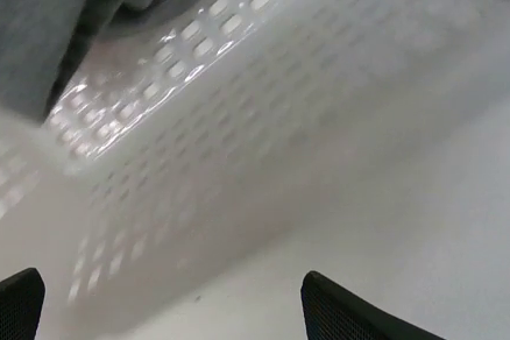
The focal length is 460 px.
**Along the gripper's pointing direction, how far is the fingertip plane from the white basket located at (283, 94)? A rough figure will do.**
10 cm.

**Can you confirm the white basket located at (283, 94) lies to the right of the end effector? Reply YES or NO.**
YES.

